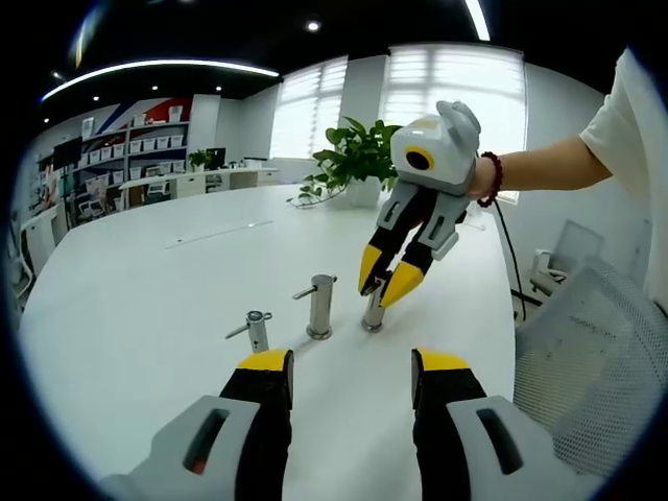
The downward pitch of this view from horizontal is 23 degrees.
